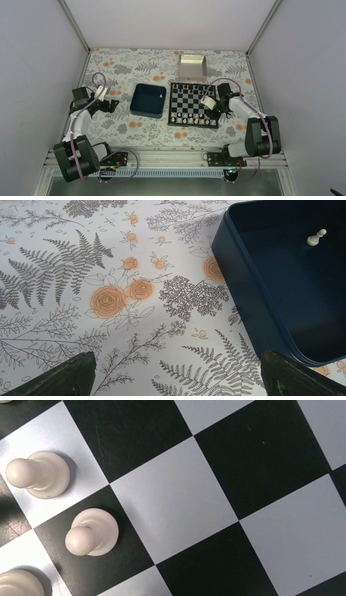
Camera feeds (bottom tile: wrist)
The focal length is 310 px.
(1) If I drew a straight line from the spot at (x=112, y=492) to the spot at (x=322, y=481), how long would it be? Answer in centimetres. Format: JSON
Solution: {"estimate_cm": 6.8}
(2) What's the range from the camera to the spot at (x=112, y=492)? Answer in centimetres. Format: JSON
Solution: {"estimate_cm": 10.4}
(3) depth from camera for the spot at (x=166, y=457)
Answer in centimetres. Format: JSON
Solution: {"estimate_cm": 10.4}
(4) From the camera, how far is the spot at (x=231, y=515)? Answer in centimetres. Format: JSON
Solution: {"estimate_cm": 10.5}
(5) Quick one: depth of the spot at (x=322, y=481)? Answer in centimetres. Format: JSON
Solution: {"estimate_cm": 10.5}
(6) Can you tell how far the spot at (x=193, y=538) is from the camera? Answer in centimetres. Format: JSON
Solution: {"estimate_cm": 10.5}
